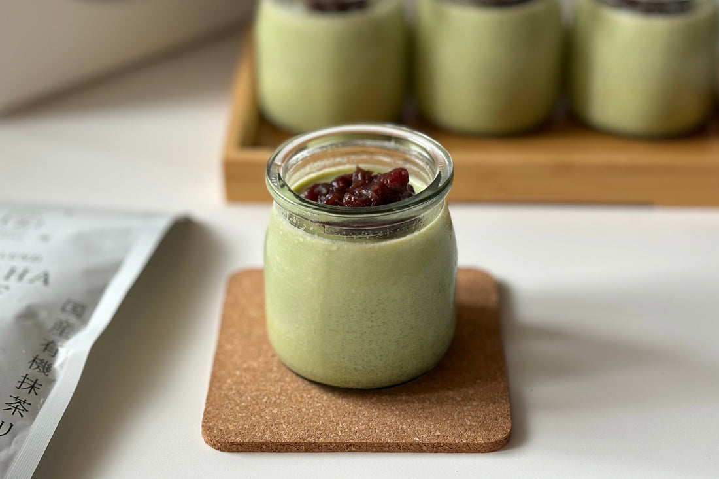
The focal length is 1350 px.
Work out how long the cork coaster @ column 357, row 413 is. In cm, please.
~9.5 cm.

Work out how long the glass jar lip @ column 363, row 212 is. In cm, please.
~5.7 cm.

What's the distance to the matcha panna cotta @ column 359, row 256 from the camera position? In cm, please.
~40.6 cm.

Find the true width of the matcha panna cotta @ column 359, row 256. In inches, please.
~2.3 in.

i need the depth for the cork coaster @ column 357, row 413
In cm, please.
~42.2 cm.

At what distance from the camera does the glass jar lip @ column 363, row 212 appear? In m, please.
~0.398 m.

